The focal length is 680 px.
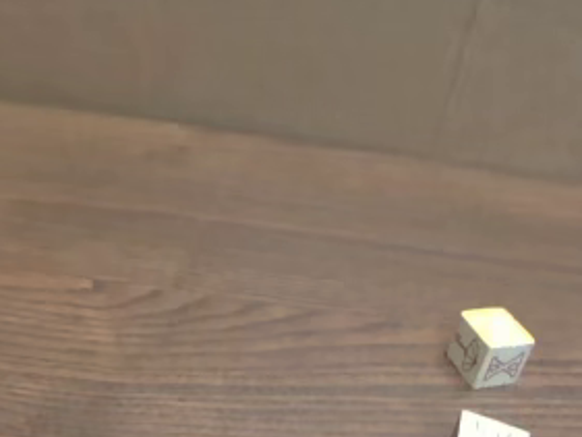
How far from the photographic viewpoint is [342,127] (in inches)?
24.59

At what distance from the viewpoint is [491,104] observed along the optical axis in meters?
0.61

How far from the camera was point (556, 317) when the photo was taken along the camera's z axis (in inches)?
17.43

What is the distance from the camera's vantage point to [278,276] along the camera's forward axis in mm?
431

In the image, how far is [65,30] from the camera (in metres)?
0.58

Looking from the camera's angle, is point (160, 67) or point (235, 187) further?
point (160, 67)

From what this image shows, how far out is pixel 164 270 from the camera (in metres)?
0.41

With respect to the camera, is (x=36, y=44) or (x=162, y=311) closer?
(x=162, y=311)

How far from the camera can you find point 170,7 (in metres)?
0.57

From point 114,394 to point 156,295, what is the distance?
0.08 meters

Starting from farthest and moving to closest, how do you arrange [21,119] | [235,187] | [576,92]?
[576,92] → [21,119] → [235,187]

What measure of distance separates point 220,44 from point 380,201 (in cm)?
19.7

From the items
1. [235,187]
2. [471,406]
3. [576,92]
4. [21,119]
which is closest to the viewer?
[471,406]

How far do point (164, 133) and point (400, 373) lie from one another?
322 mm

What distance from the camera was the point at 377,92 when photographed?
0.61 metres

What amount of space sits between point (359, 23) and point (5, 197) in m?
0.32

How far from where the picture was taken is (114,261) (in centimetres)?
41.5

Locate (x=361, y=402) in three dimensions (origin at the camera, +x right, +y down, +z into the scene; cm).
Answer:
(3.5, 9.4, 34.7)

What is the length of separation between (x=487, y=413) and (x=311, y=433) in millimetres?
98

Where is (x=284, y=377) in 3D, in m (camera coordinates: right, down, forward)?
(-0.004, 0.083, 0.352)

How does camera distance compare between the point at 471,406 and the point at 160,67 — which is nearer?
the point at 471,406

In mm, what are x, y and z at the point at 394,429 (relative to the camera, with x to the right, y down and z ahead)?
(50, 104, 335)

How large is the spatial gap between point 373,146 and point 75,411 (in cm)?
40.3
